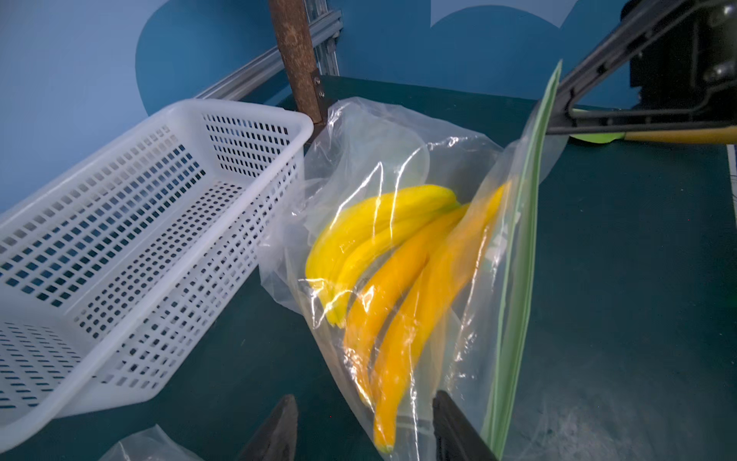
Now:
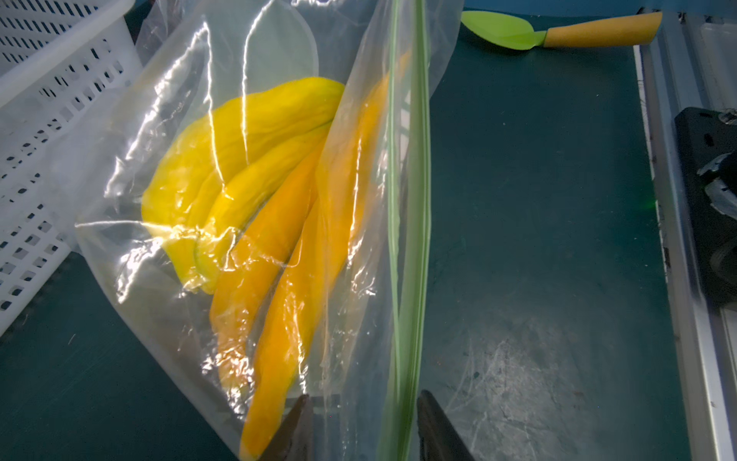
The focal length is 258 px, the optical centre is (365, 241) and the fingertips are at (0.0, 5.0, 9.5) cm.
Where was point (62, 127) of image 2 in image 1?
[266, 214]
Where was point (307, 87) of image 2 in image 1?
[425, 191]
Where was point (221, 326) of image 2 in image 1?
[354, 350]
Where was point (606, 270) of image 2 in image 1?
[686, 360]
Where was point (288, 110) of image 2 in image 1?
[408, 206]
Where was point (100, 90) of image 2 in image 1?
[286, 191]
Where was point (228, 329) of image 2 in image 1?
[359, 351]
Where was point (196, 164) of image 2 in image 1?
[340, 239]
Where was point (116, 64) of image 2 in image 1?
[296, 174]
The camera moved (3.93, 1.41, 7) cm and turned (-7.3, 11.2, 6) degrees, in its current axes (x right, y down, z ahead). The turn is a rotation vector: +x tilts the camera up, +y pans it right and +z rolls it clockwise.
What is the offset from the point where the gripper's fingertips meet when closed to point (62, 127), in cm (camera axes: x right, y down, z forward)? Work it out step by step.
Match in image 1: (266, 214)
Lens distortion: small
With the camera's turn undone = (266, 214) rotated by (7.3, -11.2, -6) degrees = (195, 190)
Parallax in x = 195 - 62 = 133 px
Pixels from centre = 195 - 365 = -170 px
Depth = (focal length × move right - pixels from centre × move ahead) / parallax = (258 × 3.93 - (-170) × 7) / 133 = (1013.94 - (-1190)) / 133 = 2203.94 / 133 = 16.6 cm
Right of the camera ≈ -19.5 cm
Down from the camera ≈ -6.9 cm
Offset = (right, down, depth) - fingertips = (-19.5, -6.9, 16.6) - (0.0, 5.0, 9.5) = (-19.5, -11.9, 7.1) cm
Would closing now pinch that exact spot? no
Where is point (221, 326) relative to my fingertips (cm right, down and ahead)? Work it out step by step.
Match in image 1: (354, 350)
Lens distortion: small
With the camera's turn undone = (354, 350) rotated by (7.3, -11.2, -6) degrees = (314, 318)
Parallax in x = 314 - 221 = 93 px
Pixels from centre = 314 - 365 = -51 px
Depth = (focal length × move right - pixels from centre × move ahead) / parallax = (258 × 3.93 - (-51) × 7) / 93 = (1013.94 - (-357)) / 93 = 1370.94 / 93 = 14.7 cm
Right of the camera ≈ -8.2 cm
Down from the camera ≈ 4.5 cm
Offset = (right, down, depth) - fingertips = (-8.2, 4.5, 14.7) - (0.0, 5.0, 9.5) = (-8.2, -0.5, 5.2) cm
Would closing now pinch that exact spot? no
